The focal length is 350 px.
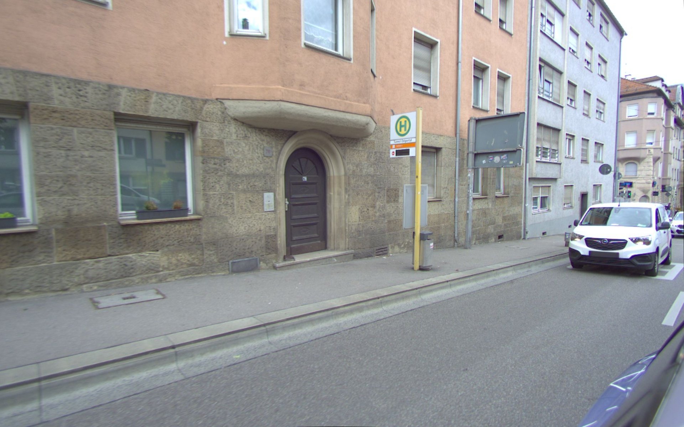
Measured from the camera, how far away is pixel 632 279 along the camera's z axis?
7.93 metres

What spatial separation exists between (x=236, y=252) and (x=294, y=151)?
2403 mm

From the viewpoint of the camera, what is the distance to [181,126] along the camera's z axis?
19.5 feet

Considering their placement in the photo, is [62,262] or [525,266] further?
[525,266]

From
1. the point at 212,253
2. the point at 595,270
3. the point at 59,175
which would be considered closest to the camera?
the point at 59,175

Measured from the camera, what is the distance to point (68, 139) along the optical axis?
4.70 metres

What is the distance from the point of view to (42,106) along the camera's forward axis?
4.53m

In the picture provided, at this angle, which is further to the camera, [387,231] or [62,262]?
[387,231]

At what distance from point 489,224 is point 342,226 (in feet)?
24.2

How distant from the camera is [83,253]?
4.85 metres

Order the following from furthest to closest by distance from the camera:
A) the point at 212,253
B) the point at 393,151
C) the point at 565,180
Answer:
the point at 565,180 > the point at 393,151 > the point at 212,253

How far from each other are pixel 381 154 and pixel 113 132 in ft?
19.0

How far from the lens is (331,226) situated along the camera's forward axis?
8153mm

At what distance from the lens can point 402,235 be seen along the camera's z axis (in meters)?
9.63

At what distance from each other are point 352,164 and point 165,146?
13.0 feet

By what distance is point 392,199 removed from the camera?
9233mm

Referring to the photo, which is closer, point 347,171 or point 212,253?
point 212,253

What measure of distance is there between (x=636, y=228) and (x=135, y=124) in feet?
36.0

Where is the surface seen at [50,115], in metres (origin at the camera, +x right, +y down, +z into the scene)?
(-3.72, -1.17, 4.58)

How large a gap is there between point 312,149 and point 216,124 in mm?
2267

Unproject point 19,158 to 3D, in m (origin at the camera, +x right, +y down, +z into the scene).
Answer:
(-4.22, -0.65, 4.68)

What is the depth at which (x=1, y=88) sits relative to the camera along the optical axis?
4.28 m

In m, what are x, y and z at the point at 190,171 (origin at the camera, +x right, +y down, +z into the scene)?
(-2.54, -0.63, 6.10)
